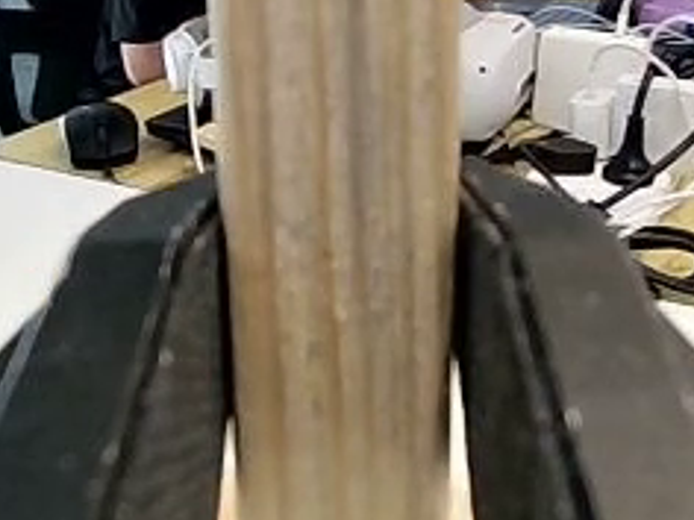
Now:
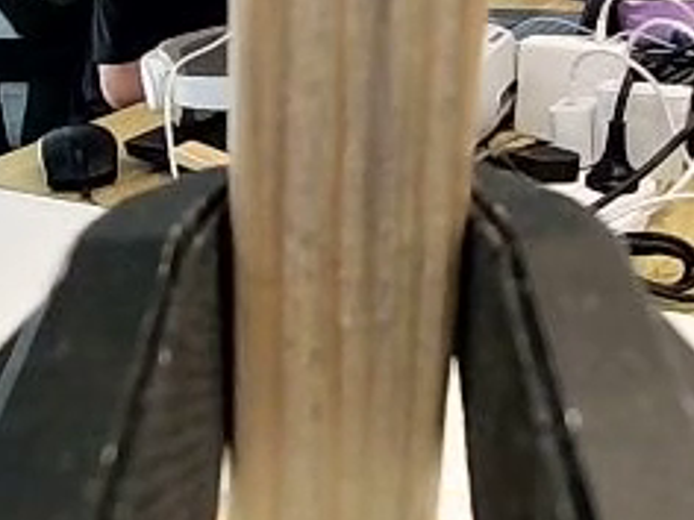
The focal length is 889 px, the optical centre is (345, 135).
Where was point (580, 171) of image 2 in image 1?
[597, 163]
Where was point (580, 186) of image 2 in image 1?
[597, 178]
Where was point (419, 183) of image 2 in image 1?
moved
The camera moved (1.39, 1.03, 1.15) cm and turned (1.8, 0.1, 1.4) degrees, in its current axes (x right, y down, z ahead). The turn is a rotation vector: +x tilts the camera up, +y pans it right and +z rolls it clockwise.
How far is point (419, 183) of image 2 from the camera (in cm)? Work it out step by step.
Match in image 1: it moved, so can't triangulate
Estimated depth ≈ 8.2 cm
